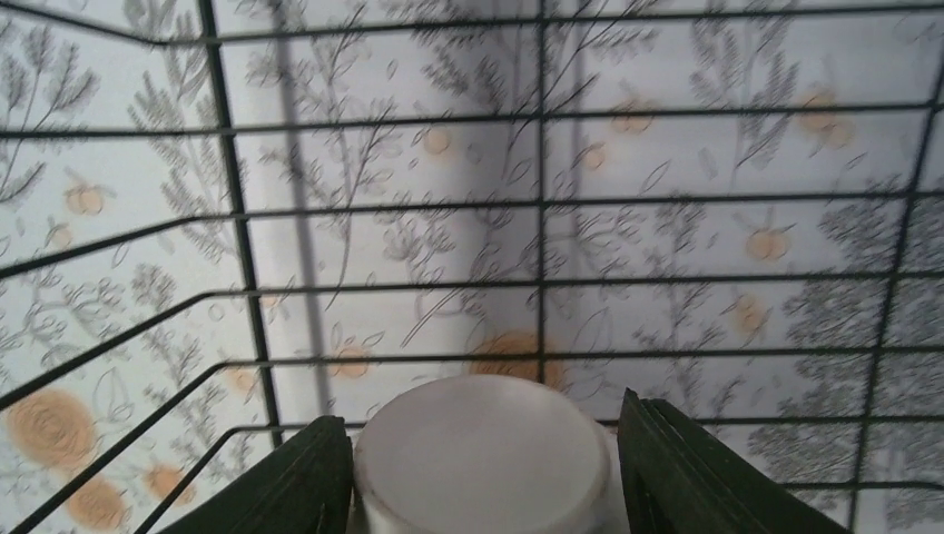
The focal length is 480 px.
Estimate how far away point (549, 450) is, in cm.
9.3
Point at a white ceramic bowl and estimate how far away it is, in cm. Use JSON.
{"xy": [456, 439], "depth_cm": 9.5}
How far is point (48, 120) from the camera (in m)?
0.17
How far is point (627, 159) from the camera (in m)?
0.17
